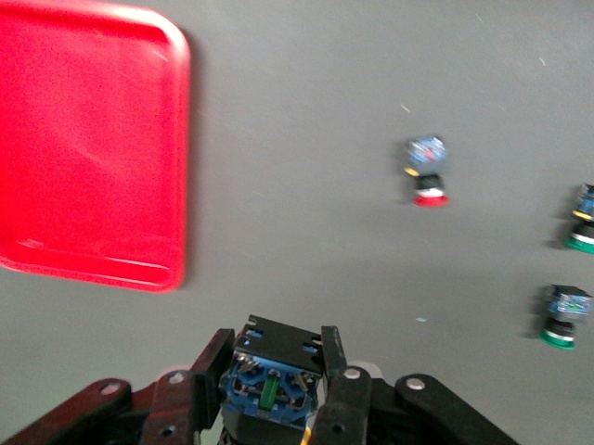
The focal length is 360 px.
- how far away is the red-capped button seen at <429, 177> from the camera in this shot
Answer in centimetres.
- 40.3 cm
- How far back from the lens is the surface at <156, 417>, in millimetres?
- 91 mm
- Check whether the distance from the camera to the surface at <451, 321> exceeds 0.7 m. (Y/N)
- N
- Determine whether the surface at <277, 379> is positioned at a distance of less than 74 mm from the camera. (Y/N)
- N
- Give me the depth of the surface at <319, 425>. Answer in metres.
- 0.086 m
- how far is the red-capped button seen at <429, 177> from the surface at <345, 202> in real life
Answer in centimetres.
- 10.1 cm
